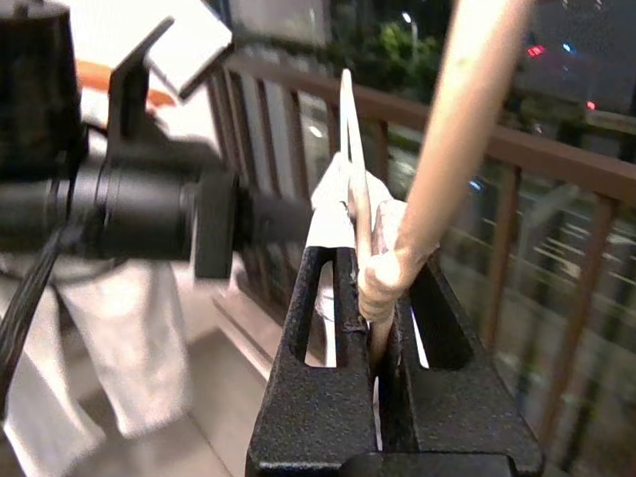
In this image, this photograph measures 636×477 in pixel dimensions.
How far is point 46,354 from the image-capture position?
0.981 meters

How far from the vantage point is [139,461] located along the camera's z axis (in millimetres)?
1539

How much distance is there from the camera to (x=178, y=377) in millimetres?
1201

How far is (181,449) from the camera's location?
1.544 metres

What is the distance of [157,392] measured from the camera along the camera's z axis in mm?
1157

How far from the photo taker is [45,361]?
0.982 meters

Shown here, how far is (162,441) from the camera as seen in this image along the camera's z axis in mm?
1577
